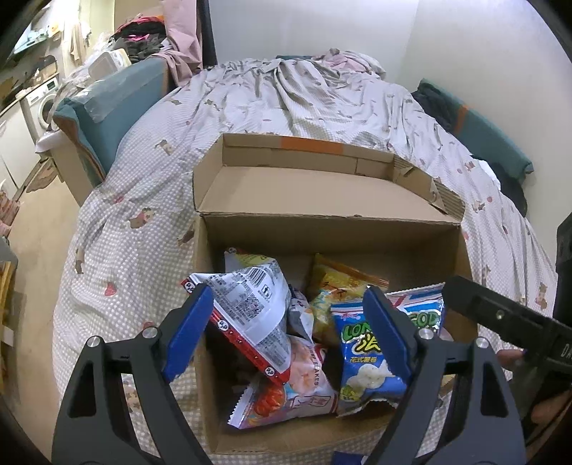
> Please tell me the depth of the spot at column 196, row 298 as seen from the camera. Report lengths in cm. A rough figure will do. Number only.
9
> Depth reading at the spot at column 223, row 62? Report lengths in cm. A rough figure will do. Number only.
103
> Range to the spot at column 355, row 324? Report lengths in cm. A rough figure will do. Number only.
17
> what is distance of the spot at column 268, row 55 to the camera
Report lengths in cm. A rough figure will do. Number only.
108
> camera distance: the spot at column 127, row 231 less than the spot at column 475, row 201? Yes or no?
yes
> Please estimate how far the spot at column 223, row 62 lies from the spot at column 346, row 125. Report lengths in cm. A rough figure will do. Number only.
104
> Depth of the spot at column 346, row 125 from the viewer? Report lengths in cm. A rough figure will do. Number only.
56
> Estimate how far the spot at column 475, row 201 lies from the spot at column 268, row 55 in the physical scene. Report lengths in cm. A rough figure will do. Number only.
137
